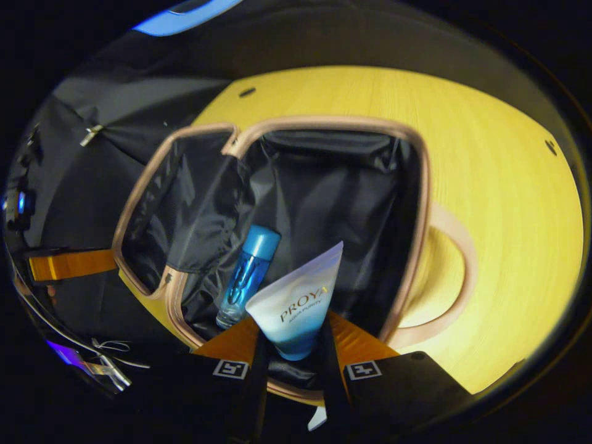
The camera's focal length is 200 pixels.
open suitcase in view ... Yes.
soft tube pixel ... column 297, row 302
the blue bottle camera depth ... 20.5 cm.
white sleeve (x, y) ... White sleeve not visible.
